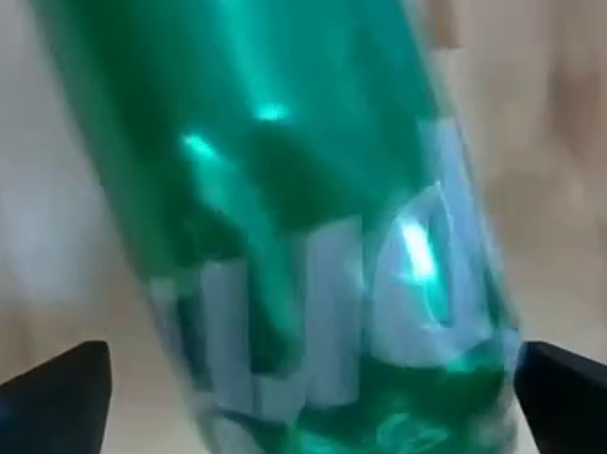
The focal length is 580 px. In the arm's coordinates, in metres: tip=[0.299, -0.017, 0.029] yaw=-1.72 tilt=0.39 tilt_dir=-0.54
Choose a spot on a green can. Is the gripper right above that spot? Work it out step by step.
Green can: pixel (270, 130)
Spot straight below the gripper: (332, 374)
Error right in the picture ≈ -0.016 m
Error up in the picture ≈ 0.038 m
Picture right, in the arm's axes = (cos(yaw), sin(yaw)) = (cos(-1.72), sin(-1.72)) = (-0.149, -0.989)
Picture up, in the arm's axes = (-sin(yaw), cos(yaw)) = (0.989, -0.149)
Move = error right · picture right + error up · picture up = -0.016 · (-0.149, -0.989) + 0.038 · (0.989, -0.149) = (0.040, 0.010) m
Target = tip + move = (0.299, -0.017) + (0.040, 0.010) = (0.339, -0.007) m
Distance to move = √(0.040² + 0.010²) = 0.041 m
Lined up (within 0.02 m)? 0.041 ≥ 0.02, so no
